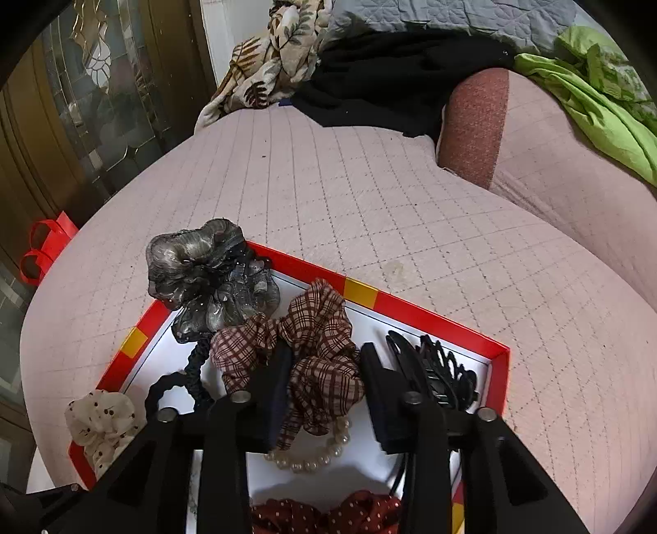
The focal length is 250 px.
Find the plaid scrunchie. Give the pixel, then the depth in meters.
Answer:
[320,328], 0.125 meters

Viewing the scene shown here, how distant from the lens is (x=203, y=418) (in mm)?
69

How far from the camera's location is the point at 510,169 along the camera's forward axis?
284 millimetres

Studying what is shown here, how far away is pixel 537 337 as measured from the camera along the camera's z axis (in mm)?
171

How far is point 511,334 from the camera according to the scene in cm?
17.6

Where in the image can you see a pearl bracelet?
[311, 463]

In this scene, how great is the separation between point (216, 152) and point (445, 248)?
0.417 m

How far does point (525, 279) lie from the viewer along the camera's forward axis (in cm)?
20.9

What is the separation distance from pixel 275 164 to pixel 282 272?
0.210m

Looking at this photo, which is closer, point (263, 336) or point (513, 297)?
point (263, 336)

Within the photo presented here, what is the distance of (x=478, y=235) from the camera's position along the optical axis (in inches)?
9.78

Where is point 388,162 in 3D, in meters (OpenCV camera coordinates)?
(0.093, -0.177, 0.330)

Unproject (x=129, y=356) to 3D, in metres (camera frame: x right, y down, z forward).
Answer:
(-0.161, 0.061, 0.157)

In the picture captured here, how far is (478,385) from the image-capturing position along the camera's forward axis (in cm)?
15.3

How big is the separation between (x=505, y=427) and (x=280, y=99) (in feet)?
2.249

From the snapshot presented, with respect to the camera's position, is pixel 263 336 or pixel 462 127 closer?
pixel 263 336

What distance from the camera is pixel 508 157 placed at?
0.274 meters

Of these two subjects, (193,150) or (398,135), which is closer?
(398,135)

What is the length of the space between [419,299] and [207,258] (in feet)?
0.570
